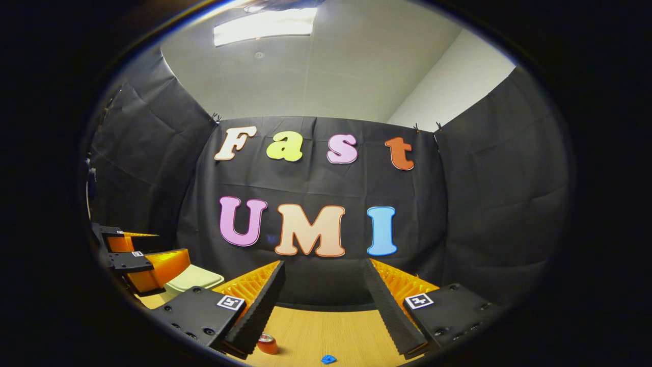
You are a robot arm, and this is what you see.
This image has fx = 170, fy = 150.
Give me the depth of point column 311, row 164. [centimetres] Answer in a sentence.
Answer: From where the picture was taken, point column 311, row 164 is about 95.4 centimeters away.
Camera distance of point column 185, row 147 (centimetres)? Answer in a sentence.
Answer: In this image, the depth of point column 185, row 147 is roughly 83.6 centimeters.
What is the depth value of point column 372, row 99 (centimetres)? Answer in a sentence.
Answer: Point column 372, row 99 sits 189.7 centimeters from the camera.
